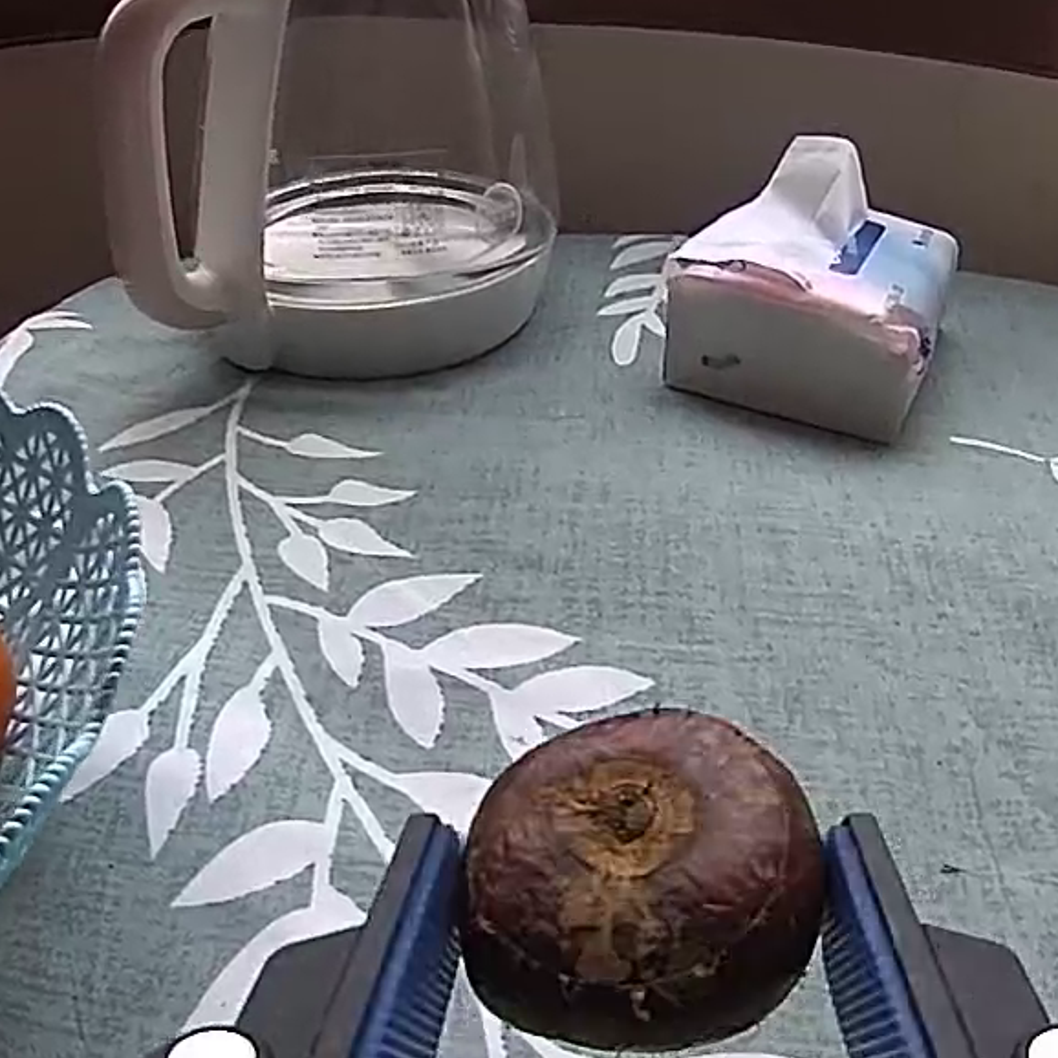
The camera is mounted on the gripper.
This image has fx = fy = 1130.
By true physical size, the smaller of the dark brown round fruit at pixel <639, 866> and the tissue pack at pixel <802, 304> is the dark brown round fruit.
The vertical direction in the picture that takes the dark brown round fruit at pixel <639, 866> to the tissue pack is up.
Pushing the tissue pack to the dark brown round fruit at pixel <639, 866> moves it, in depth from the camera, closer
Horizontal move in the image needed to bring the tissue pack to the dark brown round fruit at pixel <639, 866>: left.
